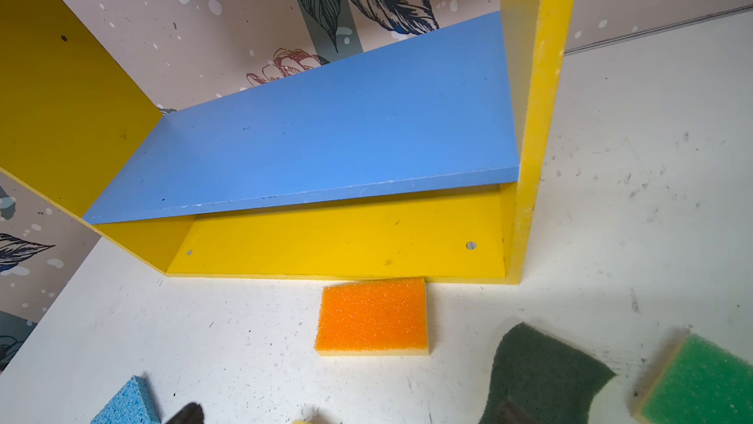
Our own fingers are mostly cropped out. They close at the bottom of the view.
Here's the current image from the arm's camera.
the orange-topped rectangular sponge at <372, 315> distance from fingertips: 206mm.
